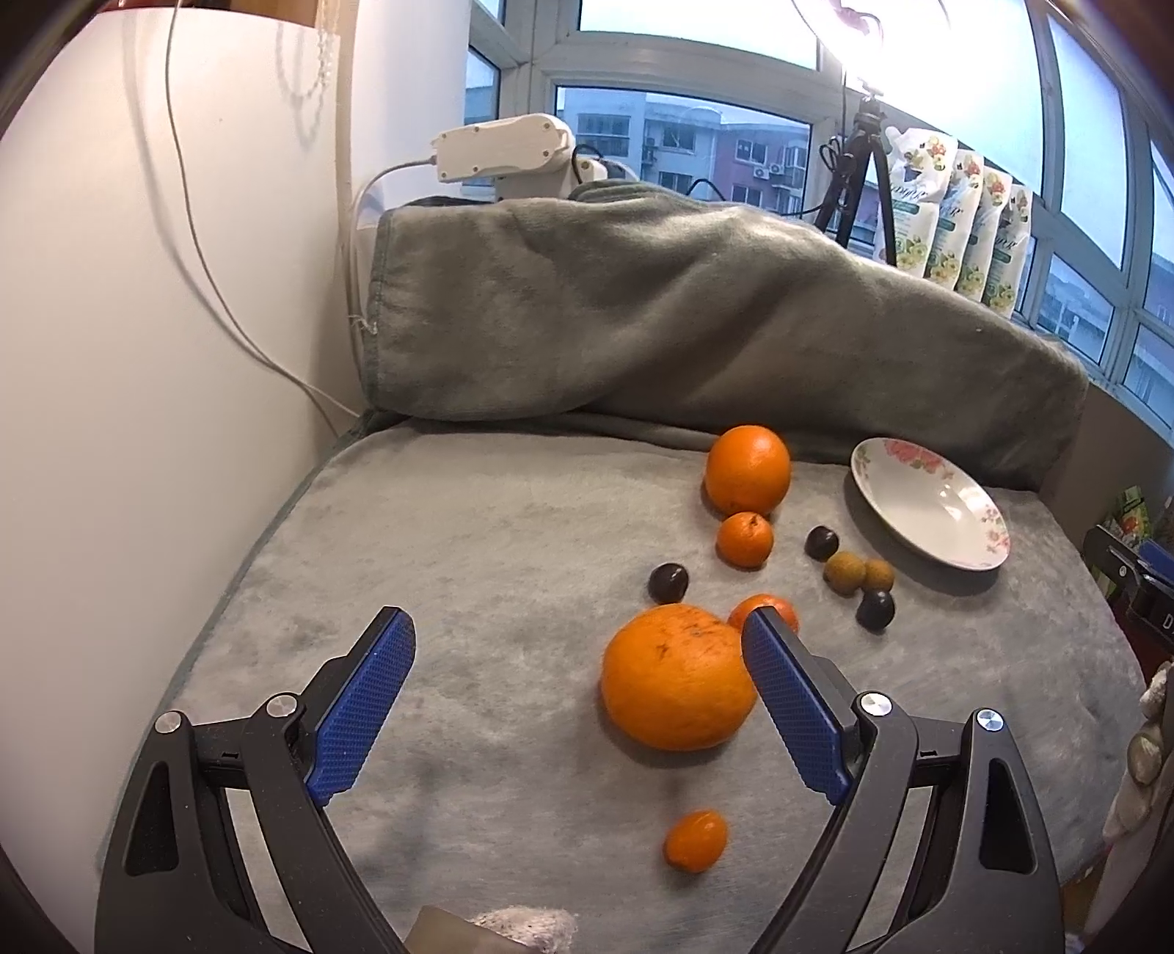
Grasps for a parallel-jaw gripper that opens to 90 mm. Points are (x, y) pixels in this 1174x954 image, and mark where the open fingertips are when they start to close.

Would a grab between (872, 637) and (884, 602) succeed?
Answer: Yes

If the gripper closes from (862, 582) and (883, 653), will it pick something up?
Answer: No

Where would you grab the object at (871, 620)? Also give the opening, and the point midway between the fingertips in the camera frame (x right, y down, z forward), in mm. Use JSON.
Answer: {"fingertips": [[836, 599], [908, 630]], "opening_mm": 59, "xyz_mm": [189, 82, 235]}

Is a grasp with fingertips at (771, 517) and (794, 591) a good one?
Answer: No

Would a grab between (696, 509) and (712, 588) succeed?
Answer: No

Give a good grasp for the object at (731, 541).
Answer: [[701, 514], [764, 594]]

